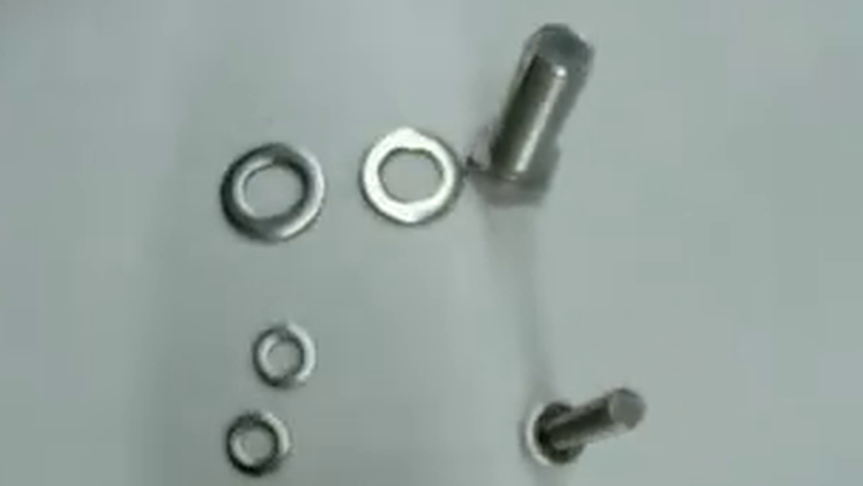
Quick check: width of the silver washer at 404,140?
0.033 m

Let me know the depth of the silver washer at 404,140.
0.210 m

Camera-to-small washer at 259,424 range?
0.171 m

